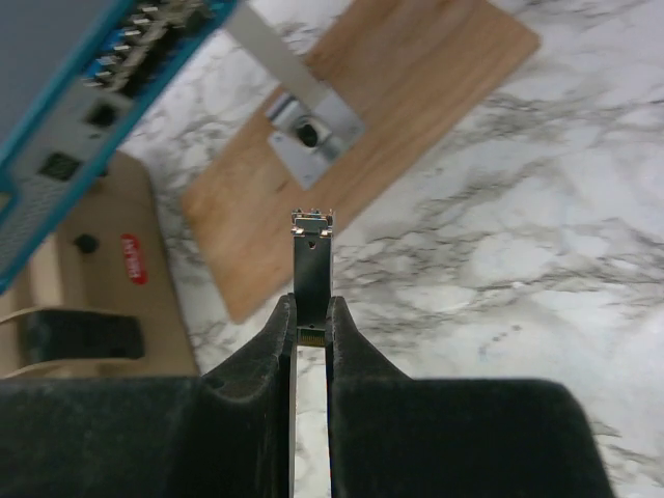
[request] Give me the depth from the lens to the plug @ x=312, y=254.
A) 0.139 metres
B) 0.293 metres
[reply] A) 0.139 metres
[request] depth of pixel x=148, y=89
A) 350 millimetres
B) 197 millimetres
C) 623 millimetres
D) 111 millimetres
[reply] B) 197 millimetres
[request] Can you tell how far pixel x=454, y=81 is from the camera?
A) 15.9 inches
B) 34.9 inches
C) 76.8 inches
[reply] A) 15.9 inches
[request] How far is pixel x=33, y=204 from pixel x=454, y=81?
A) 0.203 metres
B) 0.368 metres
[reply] B) 0.368 metres
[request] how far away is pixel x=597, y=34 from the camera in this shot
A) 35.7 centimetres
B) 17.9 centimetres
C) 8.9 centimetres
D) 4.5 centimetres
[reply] A) 35.7 centimetres
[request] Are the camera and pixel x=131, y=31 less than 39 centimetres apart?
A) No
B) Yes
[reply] B) Yes
